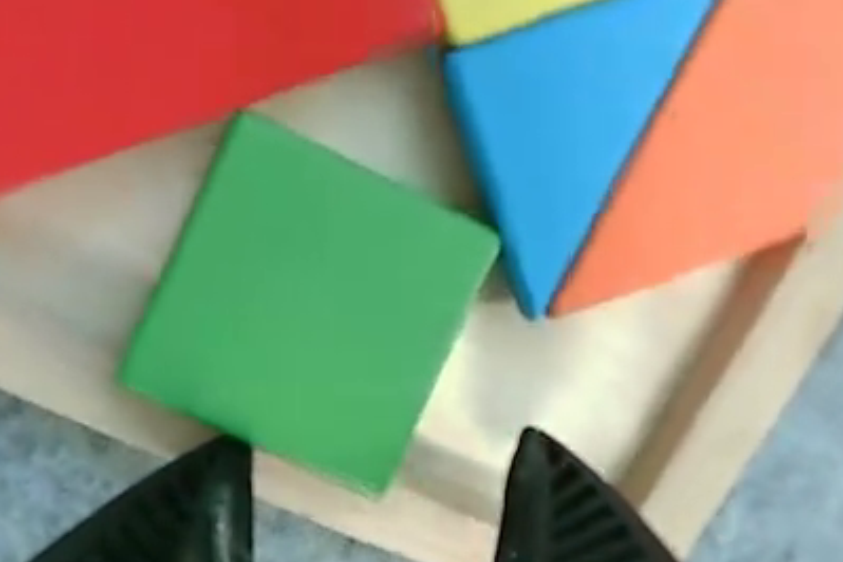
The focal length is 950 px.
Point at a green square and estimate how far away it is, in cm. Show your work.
Location: (315, 290)
Edges: (248, 440), (372, 172)
Apparent size = √((372 − 248)² + (440 − 172)²) = 295 px
Physical size ≈ 3.7 cm
Depth = focal length × physical size / apparent size = 950 × 3.7 / 295 = 11.9 cm
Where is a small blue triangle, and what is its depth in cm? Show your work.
Location: (556, 96)
Edges: (466, 47), (636, 140)
Apparent size = √((636 − 466)² + (140 − 47)²) = 194 px
Physical size ≈ 2.3 cm
Depth = focal length × physical size / apparent size = 950 × 2.3 / 194 = 11.3 cm
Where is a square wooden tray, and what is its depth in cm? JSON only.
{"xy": [668, 381], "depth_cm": 12.7}
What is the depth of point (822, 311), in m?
0.120
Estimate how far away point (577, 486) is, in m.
0.108
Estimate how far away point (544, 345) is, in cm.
12.6
